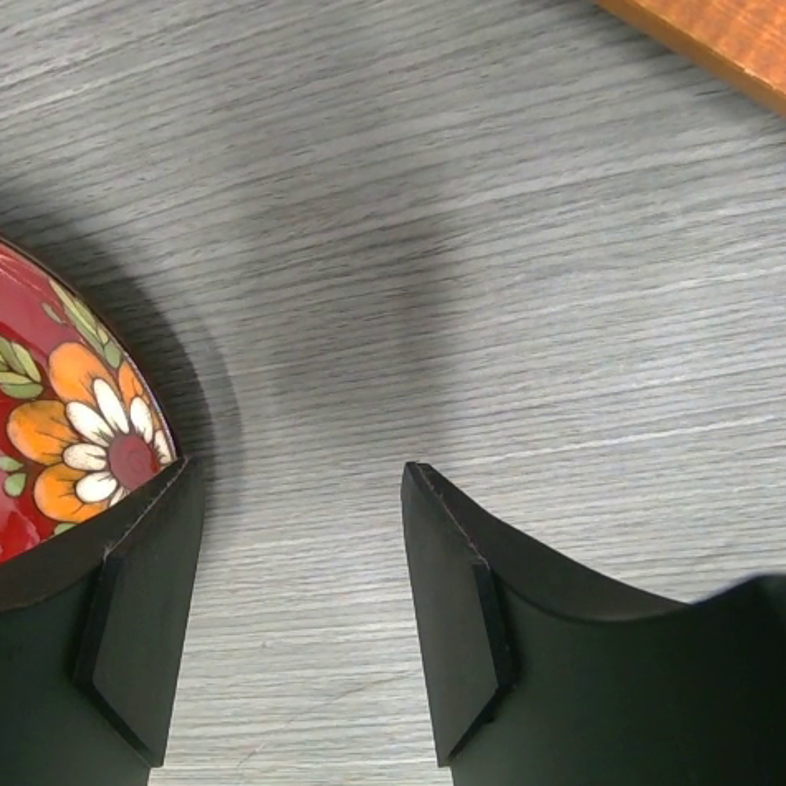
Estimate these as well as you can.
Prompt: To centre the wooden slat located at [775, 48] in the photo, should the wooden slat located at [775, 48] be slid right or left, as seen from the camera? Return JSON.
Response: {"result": "left"}

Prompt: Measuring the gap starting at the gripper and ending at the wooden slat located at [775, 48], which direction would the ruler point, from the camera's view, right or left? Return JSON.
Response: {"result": "right"}

